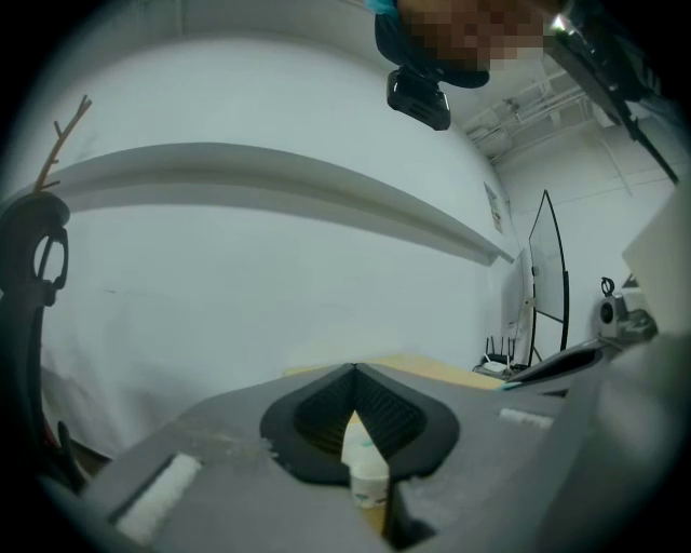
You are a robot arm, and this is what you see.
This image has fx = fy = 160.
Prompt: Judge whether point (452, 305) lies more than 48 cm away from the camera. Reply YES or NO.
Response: YES.

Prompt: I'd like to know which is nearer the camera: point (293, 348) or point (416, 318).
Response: point (293, 348)

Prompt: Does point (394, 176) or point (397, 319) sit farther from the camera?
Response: point (397, 319)

